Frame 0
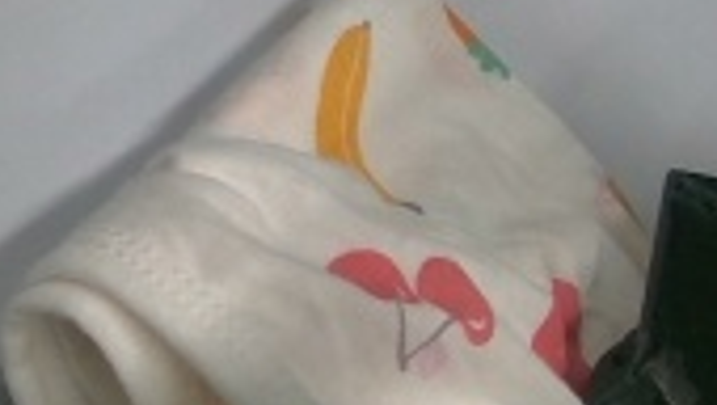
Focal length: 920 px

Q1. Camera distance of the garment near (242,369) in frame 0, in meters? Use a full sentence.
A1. Measured from the camera, the garment near (242,369) in frame 0 is 0.116 m away.

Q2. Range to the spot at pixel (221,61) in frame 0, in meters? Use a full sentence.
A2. In camera coordinates, the spot at pixel (221,61) in frame 0 has a depth of 0.198 m.

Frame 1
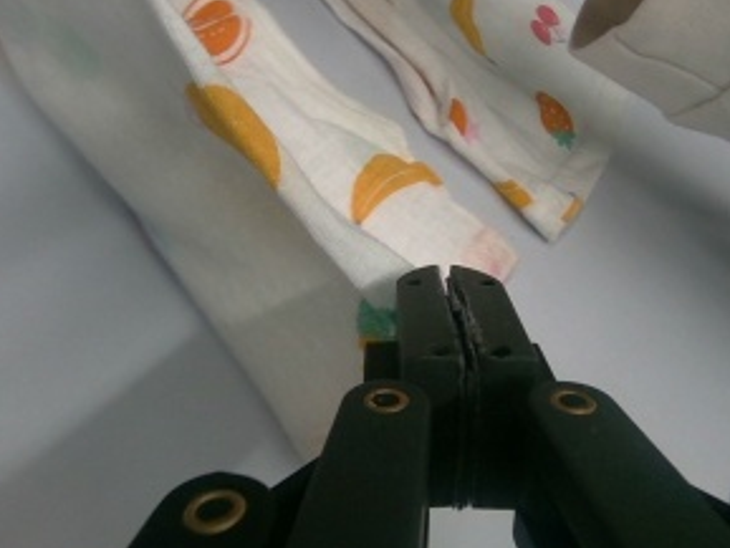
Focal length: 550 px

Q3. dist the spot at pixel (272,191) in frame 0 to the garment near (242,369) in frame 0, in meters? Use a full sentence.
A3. As the crow flies, the spot at pixel (272,191) in frame 0 to the garment near (242,369) in frame 0 is 0.037 m.

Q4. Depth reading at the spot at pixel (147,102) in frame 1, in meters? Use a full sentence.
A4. The distance between the lens and the spot at pixel (147,102) in frame 1 is 0.116 m.

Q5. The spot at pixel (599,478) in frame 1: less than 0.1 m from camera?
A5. yes

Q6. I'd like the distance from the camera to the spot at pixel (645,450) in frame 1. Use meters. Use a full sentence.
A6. The distance between the lens and the spot at pixel (645,450) in frame 1 is 0.061 m.

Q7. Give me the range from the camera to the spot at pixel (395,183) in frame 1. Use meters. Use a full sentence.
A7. The spot at pixel (395,183) in frame 1 has a depth from the camera of 0.183 m.

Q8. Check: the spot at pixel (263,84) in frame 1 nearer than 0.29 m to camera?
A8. yes

